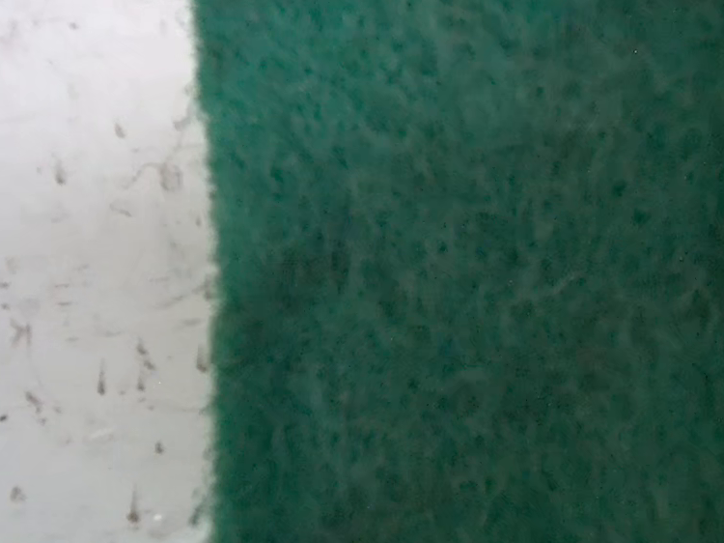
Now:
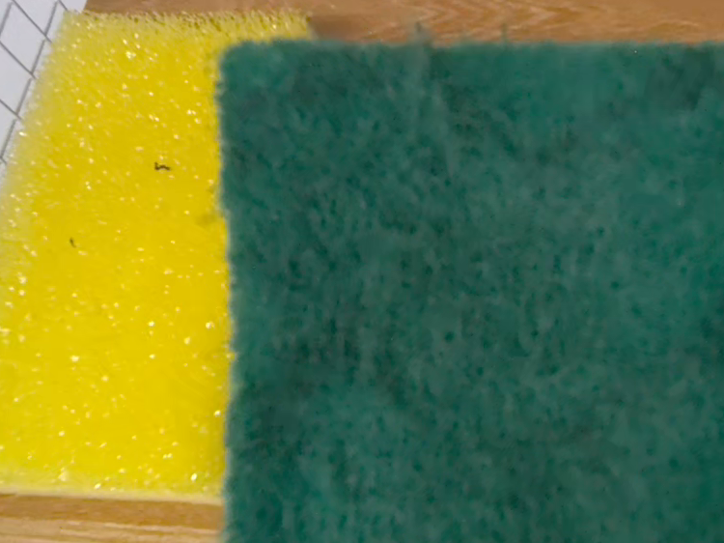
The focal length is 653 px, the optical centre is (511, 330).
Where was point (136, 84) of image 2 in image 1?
out of view
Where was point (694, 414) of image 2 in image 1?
moved
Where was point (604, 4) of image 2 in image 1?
out of view
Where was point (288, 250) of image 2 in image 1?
moved
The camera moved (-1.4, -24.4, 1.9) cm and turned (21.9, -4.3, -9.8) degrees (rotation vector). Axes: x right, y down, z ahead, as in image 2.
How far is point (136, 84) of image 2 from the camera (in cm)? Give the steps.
Same point in image 1: out of view, so can't triangulate
Depth ≈ 16.4 cm
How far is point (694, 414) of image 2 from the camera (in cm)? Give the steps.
Same point in image 1: it moved, so can't triangulate
Depth ≈ 7.4 cm
